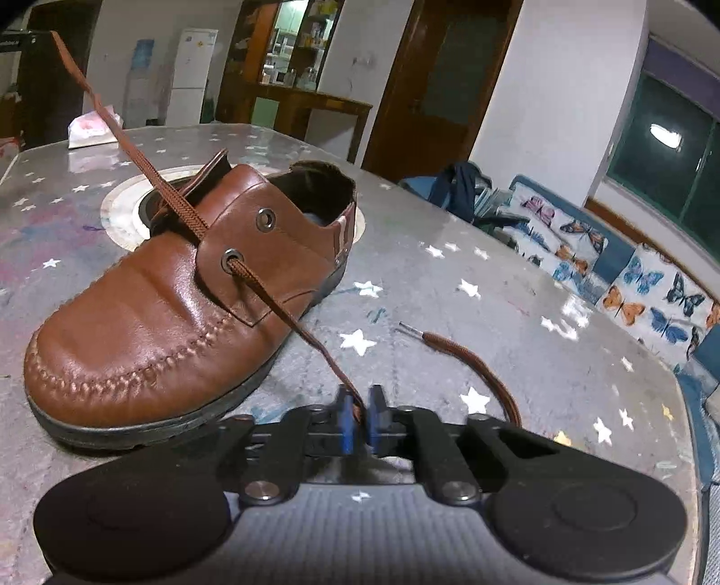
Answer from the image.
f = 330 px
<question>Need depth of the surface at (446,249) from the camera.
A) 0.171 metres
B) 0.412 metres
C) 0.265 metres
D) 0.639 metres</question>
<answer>B</answer>
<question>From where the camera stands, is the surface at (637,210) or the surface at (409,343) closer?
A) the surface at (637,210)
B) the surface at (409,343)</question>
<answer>B</answer>
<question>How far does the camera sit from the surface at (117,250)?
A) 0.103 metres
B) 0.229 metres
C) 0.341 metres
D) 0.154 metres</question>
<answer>B</answer>
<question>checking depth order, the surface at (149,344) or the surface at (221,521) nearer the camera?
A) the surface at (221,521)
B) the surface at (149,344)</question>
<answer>A</answer>
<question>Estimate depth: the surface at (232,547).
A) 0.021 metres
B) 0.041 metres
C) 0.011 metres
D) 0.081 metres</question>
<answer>B</answer>
